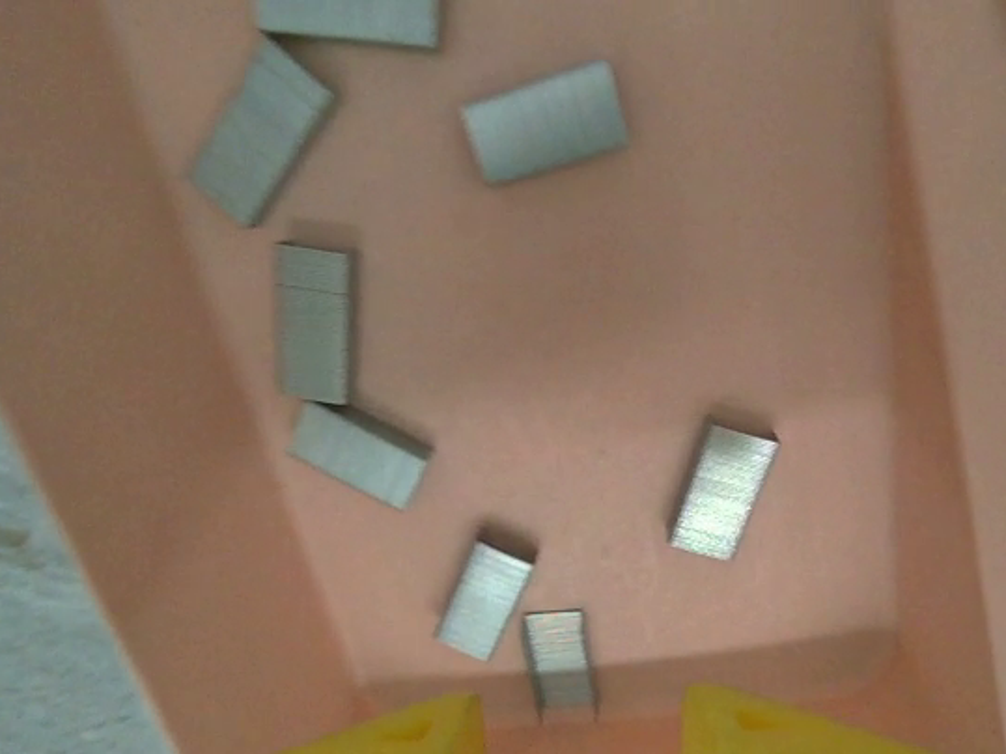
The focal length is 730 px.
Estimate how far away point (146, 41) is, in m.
0.11
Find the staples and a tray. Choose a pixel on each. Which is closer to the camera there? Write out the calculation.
Staples: at (558, 657), depth ~ 15.4 cm
Tray: at (127, 469), depth ~ 11.0 cm
Compare the depths: 11.0 < 15.4
Answer: tray
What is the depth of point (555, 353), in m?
0.13
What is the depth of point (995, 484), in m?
0.10
